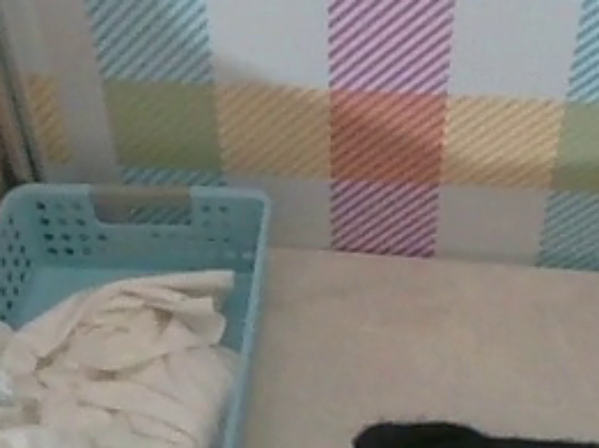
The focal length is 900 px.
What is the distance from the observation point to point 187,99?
2.269ft

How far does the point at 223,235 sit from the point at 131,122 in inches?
4.48

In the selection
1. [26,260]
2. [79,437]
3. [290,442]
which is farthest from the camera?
[26,260]

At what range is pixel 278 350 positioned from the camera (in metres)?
0.70

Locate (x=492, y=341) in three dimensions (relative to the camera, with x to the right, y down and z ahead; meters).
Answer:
(0.150, 0.090, 0.697)

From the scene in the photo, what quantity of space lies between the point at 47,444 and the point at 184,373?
0.11 metres

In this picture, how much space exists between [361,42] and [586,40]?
0.16 metres

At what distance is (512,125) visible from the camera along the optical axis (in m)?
0.67

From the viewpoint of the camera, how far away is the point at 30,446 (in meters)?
0.54

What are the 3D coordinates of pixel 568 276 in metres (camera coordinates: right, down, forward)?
(0.224, 0.044, 0.743)

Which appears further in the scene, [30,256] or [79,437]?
[30,256]

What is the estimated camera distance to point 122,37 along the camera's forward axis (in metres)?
0.66

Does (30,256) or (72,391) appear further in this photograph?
(30,256)

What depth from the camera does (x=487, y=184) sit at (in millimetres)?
710

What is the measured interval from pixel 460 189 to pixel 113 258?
0.29m

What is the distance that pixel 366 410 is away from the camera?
656mm

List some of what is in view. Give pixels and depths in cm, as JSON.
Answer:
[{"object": "white cloth", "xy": [30, 428], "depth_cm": 54.5}]

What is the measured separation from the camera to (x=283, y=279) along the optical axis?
0.75 metres
